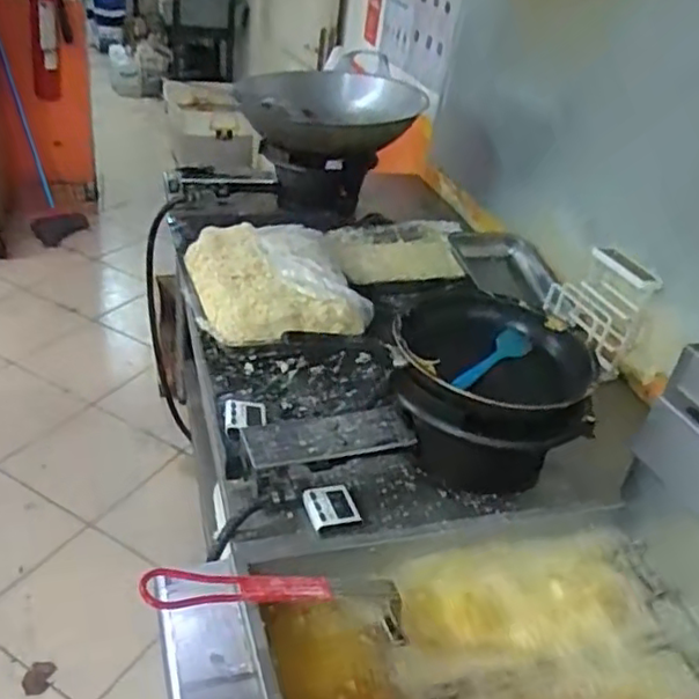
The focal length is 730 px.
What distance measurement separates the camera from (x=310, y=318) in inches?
52.52

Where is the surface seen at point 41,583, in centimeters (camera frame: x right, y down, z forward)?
(-78.3, 59.4, 179.8)

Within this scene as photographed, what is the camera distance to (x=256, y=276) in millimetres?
1365

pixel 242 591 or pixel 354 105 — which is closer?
pixel 242 591

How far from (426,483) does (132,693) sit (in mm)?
936

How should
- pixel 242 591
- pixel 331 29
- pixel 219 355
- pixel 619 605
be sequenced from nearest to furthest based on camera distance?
pixel 242 591, pixel 619 605, pixel 219 355, pixel 331 29

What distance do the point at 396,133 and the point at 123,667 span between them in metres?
1.384

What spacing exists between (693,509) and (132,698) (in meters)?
1.225

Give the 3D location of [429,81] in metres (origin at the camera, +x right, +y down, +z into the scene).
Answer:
(0.226, -0.759, 2.108)

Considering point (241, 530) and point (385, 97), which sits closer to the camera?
point (241, 530)

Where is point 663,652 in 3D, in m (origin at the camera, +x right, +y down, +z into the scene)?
(0.375, 0.363, 0.887)

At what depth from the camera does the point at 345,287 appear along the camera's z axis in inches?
54.55

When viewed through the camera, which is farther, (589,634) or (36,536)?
(36,536)

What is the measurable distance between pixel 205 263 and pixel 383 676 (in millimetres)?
897

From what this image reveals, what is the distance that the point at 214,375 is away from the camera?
1.300 metres

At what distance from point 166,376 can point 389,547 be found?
5.824ft

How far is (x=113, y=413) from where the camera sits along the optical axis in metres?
2.367

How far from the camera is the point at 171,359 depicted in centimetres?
247.5

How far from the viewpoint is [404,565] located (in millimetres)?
909

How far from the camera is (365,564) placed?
0.892 meters

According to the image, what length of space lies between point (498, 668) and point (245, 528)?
35.4 cm

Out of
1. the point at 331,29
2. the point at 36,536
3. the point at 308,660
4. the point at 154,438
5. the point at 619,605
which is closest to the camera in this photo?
the point at 308,660

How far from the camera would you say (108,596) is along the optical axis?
1780 millimetres
